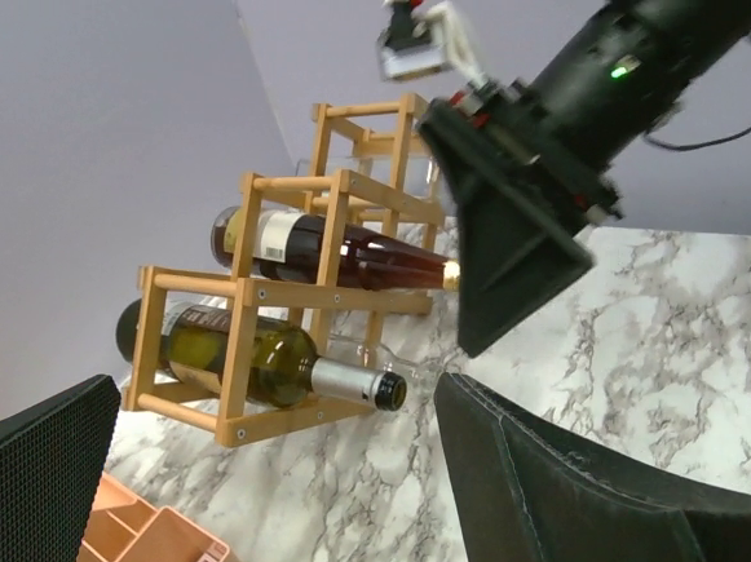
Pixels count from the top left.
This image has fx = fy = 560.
Which of the wine rack seen at (344, 197) and the wine bottle seen at (291, 371) sits nearer to my fingertips?
Should be the wine bottle.
